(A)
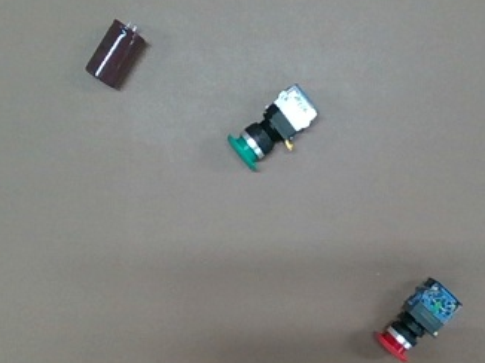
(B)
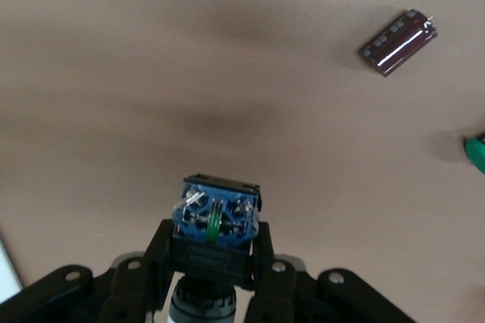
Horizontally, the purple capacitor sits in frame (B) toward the right.
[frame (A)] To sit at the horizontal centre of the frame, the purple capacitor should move right.
